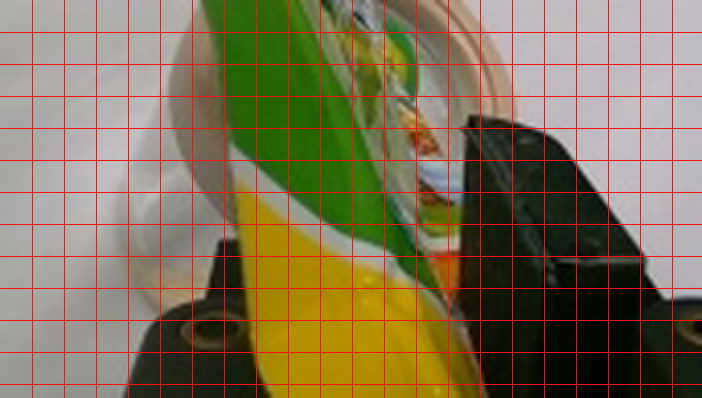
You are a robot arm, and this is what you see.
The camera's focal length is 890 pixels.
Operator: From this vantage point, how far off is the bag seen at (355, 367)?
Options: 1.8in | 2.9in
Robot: 2.9in
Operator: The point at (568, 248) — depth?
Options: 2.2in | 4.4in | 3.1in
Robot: 3.1in
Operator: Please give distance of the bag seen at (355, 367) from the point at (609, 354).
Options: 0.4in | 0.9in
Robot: 0.9in
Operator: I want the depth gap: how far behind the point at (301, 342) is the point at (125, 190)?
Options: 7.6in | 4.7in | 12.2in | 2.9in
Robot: 7.6in
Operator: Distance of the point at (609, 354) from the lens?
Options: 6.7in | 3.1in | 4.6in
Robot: 3.1in
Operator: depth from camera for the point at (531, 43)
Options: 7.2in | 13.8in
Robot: 13.8in
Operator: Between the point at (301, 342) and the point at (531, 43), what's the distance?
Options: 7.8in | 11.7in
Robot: 11.7in
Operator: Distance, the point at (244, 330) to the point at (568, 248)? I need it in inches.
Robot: 1.2in
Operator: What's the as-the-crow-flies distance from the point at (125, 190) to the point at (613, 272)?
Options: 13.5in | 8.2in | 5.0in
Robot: 8.2in
